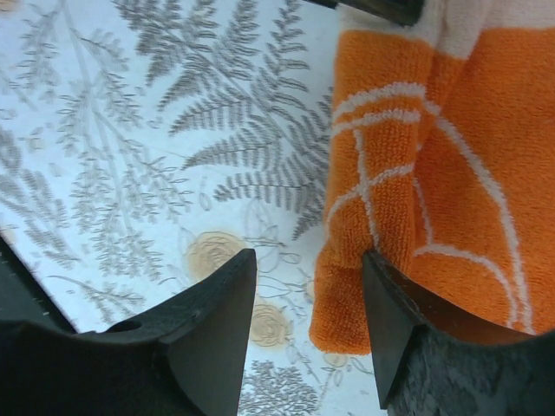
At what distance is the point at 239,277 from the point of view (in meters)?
0.116

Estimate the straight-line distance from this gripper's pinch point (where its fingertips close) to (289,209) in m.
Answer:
0.043

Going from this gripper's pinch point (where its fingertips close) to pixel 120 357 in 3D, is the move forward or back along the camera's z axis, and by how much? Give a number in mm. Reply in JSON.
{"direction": "back", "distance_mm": 101}

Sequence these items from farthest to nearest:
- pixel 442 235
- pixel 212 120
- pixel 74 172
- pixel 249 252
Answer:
pixel 74 172
pixel 212 120
pixel 442 235
pixel 249 252

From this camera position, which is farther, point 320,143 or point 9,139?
point 9,139

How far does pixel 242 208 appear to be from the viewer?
0.637 feet

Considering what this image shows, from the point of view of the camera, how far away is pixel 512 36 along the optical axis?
139 millimetres

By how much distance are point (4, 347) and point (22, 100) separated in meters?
0.222

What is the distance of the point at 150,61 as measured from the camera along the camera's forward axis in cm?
18.7

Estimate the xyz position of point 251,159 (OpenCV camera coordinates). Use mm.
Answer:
(-13, -23, 186)

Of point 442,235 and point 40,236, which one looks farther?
point 40,236

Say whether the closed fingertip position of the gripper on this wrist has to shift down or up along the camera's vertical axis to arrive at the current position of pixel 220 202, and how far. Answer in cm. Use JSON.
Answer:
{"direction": "up", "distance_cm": 2.2}

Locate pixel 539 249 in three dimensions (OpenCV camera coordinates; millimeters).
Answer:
(115, 18, 155)

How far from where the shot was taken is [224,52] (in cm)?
17.6

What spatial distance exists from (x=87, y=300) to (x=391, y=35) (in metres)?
0.223

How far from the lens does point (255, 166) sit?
18.7cm

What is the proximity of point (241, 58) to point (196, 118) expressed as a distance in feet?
0.119

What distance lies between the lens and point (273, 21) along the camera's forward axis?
6.55 inches

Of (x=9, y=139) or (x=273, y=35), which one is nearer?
(x=273, y=35)

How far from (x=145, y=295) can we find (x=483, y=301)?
183mm

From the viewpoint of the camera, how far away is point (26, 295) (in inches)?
9.84

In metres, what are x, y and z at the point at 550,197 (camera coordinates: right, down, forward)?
(0.115, -0.005, 0.149)

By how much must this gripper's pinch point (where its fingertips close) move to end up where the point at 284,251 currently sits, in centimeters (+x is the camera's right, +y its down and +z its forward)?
(-0.9, 0.3, 4.6)

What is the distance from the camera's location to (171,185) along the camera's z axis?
0.202 meters

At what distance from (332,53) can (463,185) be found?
3.20 inches

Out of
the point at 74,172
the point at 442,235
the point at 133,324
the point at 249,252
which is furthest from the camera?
the point at 74,172

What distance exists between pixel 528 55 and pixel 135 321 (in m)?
0.164
